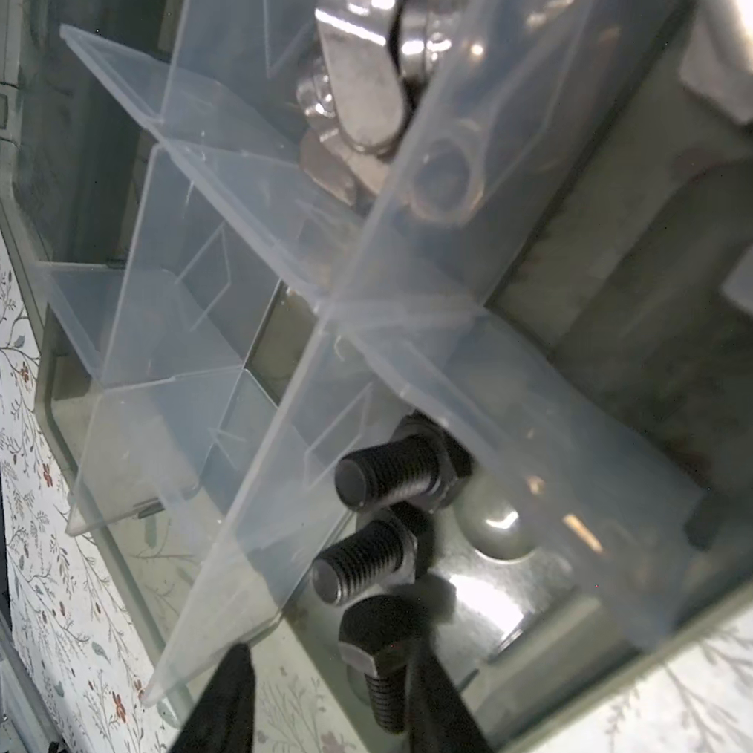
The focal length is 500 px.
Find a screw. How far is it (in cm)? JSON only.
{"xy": [388, 547], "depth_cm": 13.5}
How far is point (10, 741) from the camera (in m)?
0.561
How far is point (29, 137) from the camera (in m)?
0.311
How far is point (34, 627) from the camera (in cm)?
46.8
